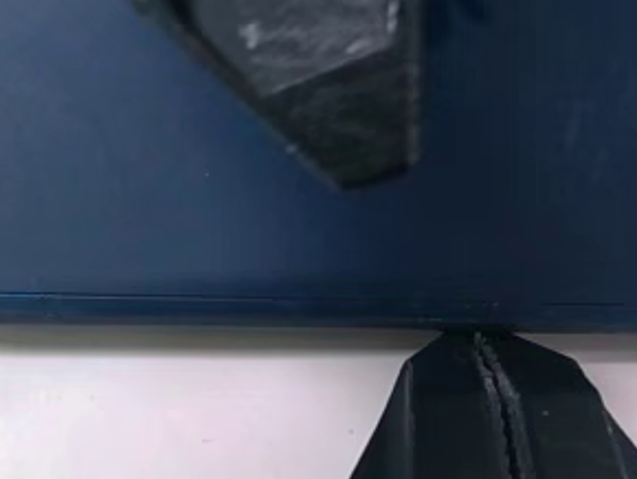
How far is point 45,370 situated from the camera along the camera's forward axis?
0.100 meters

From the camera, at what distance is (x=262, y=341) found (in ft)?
0.327

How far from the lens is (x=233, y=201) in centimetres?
8.8

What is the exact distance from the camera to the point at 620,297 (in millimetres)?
90

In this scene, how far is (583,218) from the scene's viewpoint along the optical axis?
0.091 meters

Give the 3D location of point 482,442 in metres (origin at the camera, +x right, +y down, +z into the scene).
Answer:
(0.013, 0.017, 0.069)

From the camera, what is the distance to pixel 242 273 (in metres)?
0.089

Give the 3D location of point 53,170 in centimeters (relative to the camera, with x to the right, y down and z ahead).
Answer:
(-2.6, -0.7, 8.9)

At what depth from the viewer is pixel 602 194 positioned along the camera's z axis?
92mm

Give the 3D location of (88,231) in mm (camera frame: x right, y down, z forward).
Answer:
(-23, -1, 89)

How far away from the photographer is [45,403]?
10.0 centimetres

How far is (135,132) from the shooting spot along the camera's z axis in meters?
0.088

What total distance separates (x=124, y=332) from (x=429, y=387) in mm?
41

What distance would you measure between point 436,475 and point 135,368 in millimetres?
46

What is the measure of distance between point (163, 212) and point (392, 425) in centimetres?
3.3
